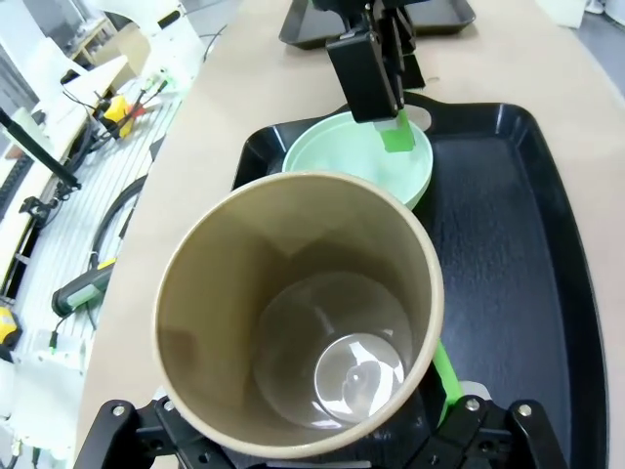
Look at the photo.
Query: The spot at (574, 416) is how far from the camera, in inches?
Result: Approx. 7 in.
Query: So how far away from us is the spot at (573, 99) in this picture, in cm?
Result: Approx. 30 cm.
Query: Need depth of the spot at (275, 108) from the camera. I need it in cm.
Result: Approx. 41 cm.
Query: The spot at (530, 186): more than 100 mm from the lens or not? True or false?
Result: True.
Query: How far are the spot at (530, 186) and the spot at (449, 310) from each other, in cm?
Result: Approx. 14 cm.
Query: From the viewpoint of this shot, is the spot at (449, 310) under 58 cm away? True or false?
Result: True.
